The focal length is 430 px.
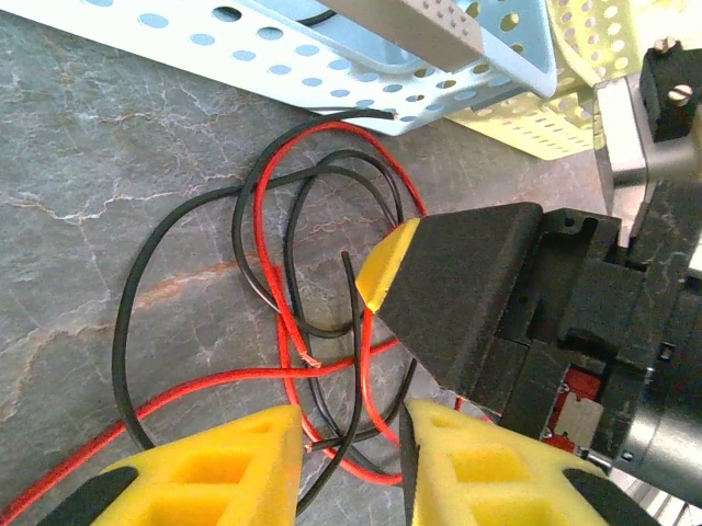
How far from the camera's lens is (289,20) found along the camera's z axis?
0.125 meters

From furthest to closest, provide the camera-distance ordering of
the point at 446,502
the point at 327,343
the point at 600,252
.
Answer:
the point at 327,343 > the point at 600,252 > the point at 446,502

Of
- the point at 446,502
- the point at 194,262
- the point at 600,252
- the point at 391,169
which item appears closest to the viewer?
the point at 446,502

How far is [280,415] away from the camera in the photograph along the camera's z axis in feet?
0.271

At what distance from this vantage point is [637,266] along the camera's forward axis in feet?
0.295

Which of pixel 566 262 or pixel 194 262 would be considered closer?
pixel 566 262

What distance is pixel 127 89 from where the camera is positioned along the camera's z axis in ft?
0.452

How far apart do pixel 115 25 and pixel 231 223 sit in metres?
0.067

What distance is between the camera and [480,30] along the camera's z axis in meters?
0.132

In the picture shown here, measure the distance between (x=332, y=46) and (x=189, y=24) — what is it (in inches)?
1.71

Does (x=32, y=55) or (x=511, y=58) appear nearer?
(x=32, y=55)

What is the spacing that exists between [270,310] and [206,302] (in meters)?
0.025

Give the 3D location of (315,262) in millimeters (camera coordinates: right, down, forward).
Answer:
(-13, -1, 181)

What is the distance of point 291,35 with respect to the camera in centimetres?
13.2

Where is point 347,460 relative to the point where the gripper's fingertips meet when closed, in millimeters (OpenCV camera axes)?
(-1, 45, 80)

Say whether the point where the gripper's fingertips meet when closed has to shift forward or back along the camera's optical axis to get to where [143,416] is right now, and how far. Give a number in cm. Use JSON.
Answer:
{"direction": "forward", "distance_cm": 3.2}

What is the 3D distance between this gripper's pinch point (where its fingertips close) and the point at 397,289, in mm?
55

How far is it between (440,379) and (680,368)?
5.5 cm

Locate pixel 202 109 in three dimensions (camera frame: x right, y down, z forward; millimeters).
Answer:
(-52, -56, 155)

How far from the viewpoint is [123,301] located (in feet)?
0.409

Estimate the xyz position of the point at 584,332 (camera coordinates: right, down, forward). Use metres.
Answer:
(0.050, 0.014, 0.090)

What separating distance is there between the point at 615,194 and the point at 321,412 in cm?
13.0

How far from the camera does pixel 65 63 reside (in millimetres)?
127

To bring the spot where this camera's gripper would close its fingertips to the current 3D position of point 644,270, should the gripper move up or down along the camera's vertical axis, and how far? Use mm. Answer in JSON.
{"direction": "up", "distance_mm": 33}

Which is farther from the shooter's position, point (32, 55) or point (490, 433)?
point (32, 55)

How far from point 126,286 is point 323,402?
0.279 ft

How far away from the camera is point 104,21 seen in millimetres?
121
